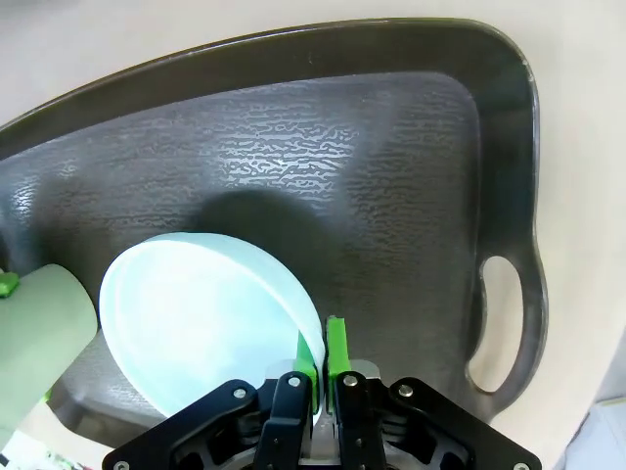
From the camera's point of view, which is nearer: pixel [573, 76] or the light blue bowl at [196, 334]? pixel [573, 76]
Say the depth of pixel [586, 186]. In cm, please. 13.0
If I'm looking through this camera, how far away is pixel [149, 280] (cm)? 16.2
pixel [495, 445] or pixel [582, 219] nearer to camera pixel [495, 445]
